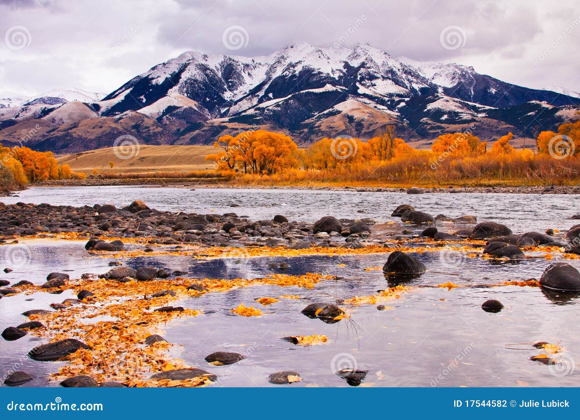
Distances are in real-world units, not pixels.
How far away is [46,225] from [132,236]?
755cm

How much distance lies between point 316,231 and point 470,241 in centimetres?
720

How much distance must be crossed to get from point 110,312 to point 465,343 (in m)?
6.62

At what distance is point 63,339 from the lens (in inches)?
320

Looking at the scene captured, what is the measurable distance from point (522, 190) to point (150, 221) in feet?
135

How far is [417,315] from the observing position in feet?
31.7

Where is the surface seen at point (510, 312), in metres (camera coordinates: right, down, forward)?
(4.28, 1.99, 9.72)

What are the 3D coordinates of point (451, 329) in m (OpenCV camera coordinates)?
(2.82, 2.08, 8.72)

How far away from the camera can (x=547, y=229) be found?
76.6 ft

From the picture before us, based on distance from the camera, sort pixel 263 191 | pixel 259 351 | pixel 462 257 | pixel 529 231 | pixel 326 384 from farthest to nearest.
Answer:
pixel 263 191 > pixel 529 231 > pixel 462 257 > pixel 259 351 > pixel 326 384

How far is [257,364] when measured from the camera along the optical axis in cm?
711

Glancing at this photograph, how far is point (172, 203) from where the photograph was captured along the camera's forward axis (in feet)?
169

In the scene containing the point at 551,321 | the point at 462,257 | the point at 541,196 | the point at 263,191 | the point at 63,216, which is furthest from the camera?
the point at 263,191

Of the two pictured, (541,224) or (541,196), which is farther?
(541,196)

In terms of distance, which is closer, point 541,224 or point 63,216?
point 541,224

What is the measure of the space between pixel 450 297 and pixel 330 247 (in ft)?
26.7

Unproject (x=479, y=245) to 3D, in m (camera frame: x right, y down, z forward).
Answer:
(7.20, 1.36, 19.00)

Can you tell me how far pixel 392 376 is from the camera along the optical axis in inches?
259

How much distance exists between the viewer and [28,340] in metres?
8.27

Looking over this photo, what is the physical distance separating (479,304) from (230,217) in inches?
918

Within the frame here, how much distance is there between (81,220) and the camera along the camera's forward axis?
100 feet

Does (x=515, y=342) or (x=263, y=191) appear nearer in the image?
(x=515, y=342)

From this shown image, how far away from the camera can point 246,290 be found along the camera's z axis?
1195cm
